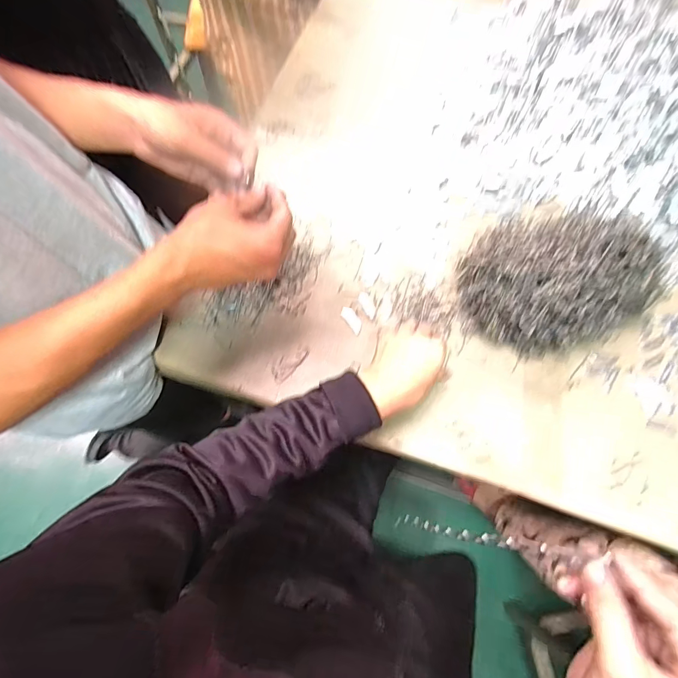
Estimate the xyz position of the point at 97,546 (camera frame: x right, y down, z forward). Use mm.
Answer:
(-125, 107, 202)

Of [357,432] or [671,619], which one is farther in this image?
[357,432]

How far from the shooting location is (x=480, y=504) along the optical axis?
3.241 feet

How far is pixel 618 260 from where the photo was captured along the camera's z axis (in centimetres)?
42.1

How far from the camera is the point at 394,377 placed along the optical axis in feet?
1.277

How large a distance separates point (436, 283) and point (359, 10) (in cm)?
56.2

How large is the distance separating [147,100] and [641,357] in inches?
25.20

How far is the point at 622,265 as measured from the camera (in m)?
0.425

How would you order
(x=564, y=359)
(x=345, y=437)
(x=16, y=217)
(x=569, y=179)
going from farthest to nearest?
1. (x=569, y=179)
2. (x=564, y=359)
3. (x=345, y=437)
4. (x=16, y=217)

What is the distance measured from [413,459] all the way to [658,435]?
29.2 cm

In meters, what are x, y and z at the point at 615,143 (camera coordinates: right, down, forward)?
(0.406, -0.288, 0.572)

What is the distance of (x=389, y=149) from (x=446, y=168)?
0.306 feet

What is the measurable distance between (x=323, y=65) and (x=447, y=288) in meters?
0.462

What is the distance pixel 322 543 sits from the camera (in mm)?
505

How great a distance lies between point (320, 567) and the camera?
45.8 centimetres

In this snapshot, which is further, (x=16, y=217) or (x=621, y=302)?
(x=621, y=302)

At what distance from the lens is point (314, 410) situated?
369 mm

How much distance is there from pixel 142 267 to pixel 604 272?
0.453 meters

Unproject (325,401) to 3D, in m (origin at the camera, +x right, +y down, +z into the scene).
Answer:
(-0.013, 0.060, 0.373)

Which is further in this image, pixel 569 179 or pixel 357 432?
pixel 569 179

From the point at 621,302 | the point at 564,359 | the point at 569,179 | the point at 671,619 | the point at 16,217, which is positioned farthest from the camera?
the point at 569,179

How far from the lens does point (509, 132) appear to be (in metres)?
0.615

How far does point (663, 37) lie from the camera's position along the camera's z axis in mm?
612
